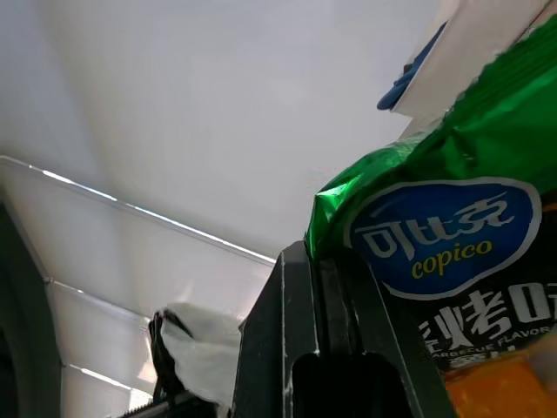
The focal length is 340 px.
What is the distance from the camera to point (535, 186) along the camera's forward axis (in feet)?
0.258

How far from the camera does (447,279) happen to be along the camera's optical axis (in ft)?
0.313

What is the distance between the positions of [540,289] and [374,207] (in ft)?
0.197

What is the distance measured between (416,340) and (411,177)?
0.036 metres

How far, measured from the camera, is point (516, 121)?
67mm

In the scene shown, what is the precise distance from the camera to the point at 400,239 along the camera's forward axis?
0.089 metres

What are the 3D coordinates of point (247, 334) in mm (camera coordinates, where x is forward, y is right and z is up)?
(66, -5, -24)

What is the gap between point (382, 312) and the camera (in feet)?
0.218

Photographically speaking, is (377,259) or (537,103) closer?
(537,103)

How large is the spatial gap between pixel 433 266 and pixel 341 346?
0.150ft

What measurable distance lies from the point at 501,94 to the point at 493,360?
9.0 centimetres

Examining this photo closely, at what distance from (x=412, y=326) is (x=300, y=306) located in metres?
0.022

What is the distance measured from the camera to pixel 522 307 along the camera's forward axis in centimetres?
10.2

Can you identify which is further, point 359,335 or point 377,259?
point 377,259

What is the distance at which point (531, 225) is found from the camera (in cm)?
8.7

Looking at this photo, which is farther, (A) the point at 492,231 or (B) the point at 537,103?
(A) the point at 492,231

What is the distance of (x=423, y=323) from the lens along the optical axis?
0.341 feet

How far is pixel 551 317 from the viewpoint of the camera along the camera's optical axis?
0.103m

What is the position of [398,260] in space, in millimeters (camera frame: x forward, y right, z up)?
(92, 33, -14)

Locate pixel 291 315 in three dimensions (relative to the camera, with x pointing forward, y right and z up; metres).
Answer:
(0.066, 0.003, -0.021)
